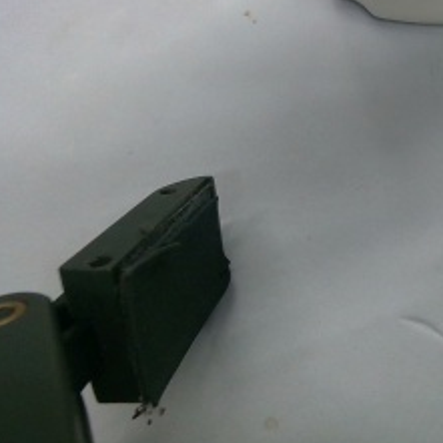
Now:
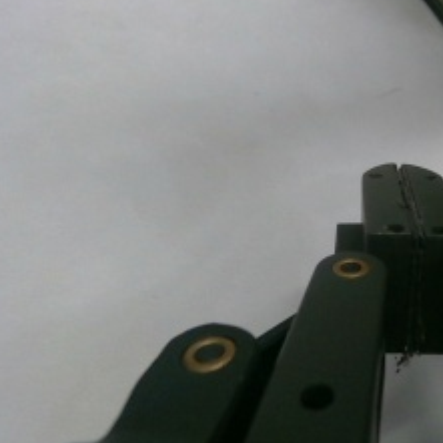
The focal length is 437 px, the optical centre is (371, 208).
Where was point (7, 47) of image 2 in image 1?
out of view
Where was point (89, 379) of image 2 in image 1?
[79, 23]
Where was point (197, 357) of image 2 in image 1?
on the gripper
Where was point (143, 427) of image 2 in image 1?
on the gripper
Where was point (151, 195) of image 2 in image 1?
out of view
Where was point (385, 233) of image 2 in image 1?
on the gripper
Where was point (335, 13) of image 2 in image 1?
out of view
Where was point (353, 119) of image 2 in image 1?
out of view
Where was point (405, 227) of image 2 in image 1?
on the gripper
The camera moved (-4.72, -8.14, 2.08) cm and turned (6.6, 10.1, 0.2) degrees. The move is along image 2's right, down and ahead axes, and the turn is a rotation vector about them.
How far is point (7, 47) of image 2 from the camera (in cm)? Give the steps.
In image 1: out of view, so can't triangulate
Estimated depth: about 14.6 cm
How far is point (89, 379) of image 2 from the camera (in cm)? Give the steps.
In image 1: (79, 23)
Lens distortion: small
Without the rotation = (79, 23) rotated by (-6.6, -10.1, -0.2) degrees = (-32, 59)
Parallax in y = 59 - 379 = -320 px
Pixels from centre = 59 - 208 = -149 px
Depth = (focal length * move down - pixels from centre * move ahead) / parallax = (437 * (-8.14) - (-149) * 2.08) / (-320) = (-3557.18 - (-309.92)) / (-320) = -3247.26 / (-320) = 10.1 cm
